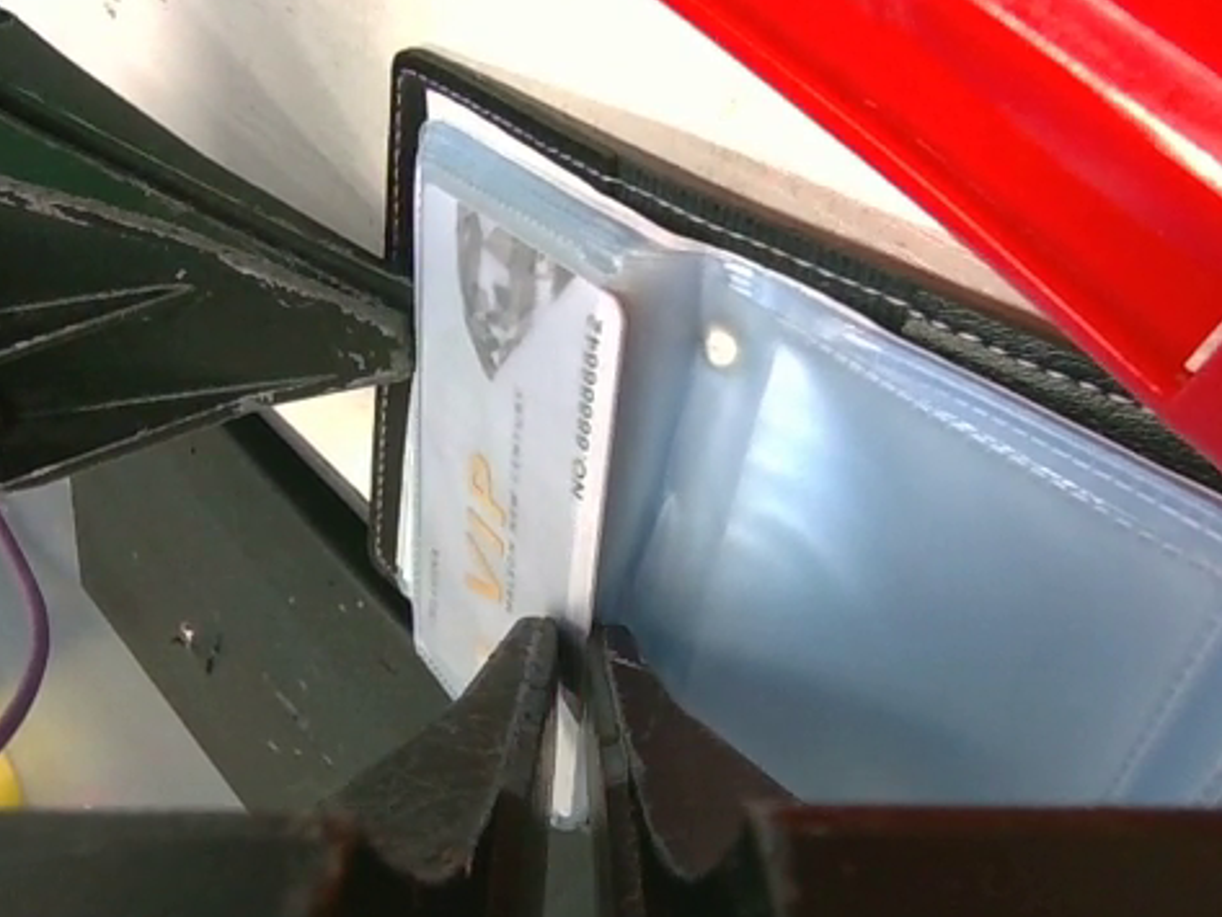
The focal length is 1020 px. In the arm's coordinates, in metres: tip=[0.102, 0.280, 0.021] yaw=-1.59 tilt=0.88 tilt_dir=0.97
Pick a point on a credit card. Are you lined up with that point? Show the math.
Credit card: at (520, 337)
Going straight down, the gripper lands at: (579, 636)
Error right in the image ≈ -0.014 m
Error up in the image ≈ 0.042 m
Image right, in the arm's axes = (cos(yaw), sin(yaw)) = (cos(-1.59), sin(-1.59)) = (-0.019, -1.000)
Image up, in the arm's axes = (-sin(yaw), cos(yaw)) = (1.000, -0.019)
Move = error right · image right + error up · image up = -0.014 · (-0.019, -1.000) + 0.042 · (1.000, -0.019) = (0.042, 0.013) m
New position = tip + move = (0.102, 0.280) + (0.042, 0.013) = (0.144, 0.293) m
Length of the move = √(0.042² + 0.013²) = 0.044 m
Lined up (within 0.02 m)? 0.044 ≥ 0.02, so no
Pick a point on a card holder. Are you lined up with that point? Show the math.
Card holder: at (1024, 362)
Going straight down, the gripper lands at: (579, 636)
Error right in the image ≈ 0.052 m
Error up in the image ≈ 0.050 m
Image right, in the arm's axes = (cos(yaw), sin(yaw)) = (cos(-1.59), sin(-1.59)) = (-0.019, -1.000)
Image up, in the arm's axes = (-sin(yaw), cos(yaw)) = (1.000, -0.019)
Move = error right · image right + error up · image up = 0.052 · (-0.019, -1.000) + 0.050 · (1.000, -0.019) = (0.049, -0.053) m
New position = tip + move = (0.102, 0.280) + (0.049, -0.053) = (0.151, 0.227) m
Length of the move = √(0.049² + (-0.053)²) = 0.072 m
Lined up (within 0.02 m)? 0.072 ≥ 0.02, so no
